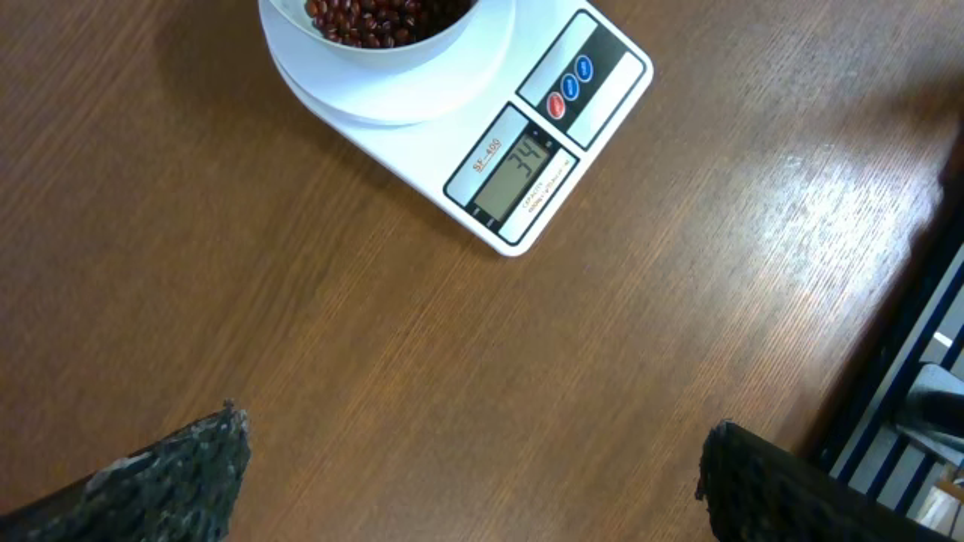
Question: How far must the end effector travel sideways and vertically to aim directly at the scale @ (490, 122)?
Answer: right 0.004 m; up 0.024 m

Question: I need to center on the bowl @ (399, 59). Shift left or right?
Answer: left

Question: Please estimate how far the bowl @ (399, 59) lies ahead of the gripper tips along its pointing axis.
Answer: 0.189 m

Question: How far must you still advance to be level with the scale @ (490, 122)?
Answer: 0.227 m

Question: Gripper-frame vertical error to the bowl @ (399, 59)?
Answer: up 0.060 m

